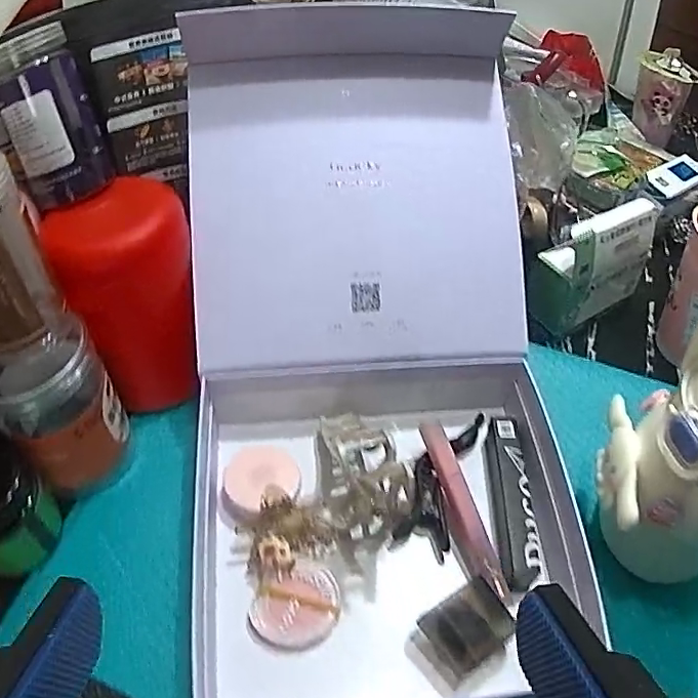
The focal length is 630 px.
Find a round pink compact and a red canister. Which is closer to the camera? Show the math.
Round pink compact: pixel (256, 469), depth ≈ 40.7 cm
Red canister: pixel (120, 252), depth ≈ 36.2 cm
Comparison: 36.2 < 40.7
Answer: red canister
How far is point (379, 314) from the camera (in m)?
0.408
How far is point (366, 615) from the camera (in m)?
0.368
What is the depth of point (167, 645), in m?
0.362
